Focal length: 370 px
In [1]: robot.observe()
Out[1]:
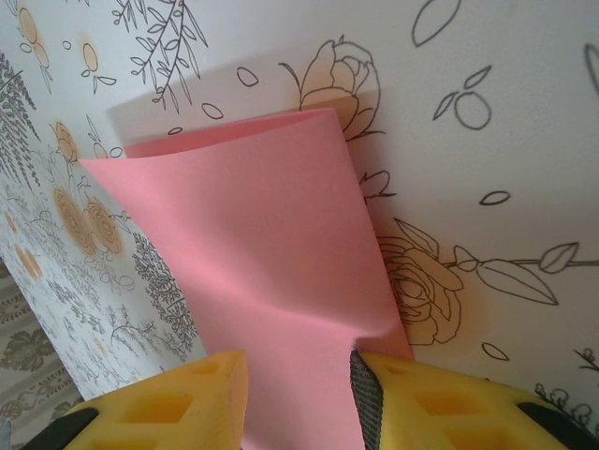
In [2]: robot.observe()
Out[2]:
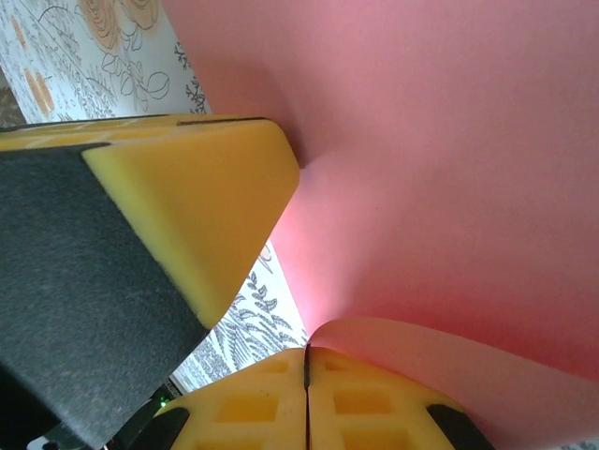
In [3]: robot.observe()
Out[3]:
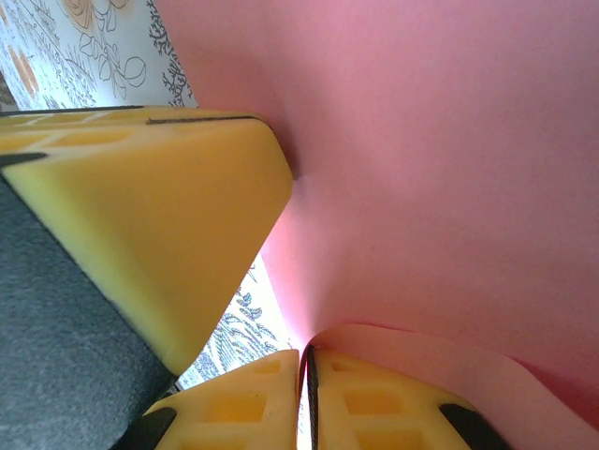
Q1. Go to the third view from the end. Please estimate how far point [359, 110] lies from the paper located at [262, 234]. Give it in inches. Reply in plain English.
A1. I'd say 1.5 in.

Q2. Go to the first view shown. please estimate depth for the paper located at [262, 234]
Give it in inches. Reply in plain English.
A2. Looks like 3.4 in.

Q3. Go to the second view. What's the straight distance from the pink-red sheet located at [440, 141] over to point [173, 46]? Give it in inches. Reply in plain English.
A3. I get 3.4 in.

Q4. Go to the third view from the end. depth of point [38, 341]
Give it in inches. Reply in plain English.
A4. 22.1 in or so.

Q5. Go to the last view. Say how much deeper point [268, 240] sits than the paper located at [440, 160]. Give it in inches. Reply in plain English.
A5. Point [268, 240] is farther by 1.7 in.

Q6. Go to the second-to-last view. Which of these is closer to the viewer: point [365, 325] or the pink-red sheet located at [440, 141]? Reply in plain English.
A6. the pink-red sheet located at [440, 141]

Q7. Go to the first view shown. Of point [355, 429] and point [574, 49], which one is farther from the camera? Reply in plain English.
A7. That's point [355, 429].

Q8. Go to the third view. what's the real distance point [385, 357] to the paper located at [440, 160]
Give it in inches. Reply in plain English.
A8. Roughly 1.7 in in a straight line.

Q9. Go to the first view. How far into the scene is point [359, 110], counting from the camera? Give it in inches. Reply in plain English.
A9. It's about 2.5 in away.

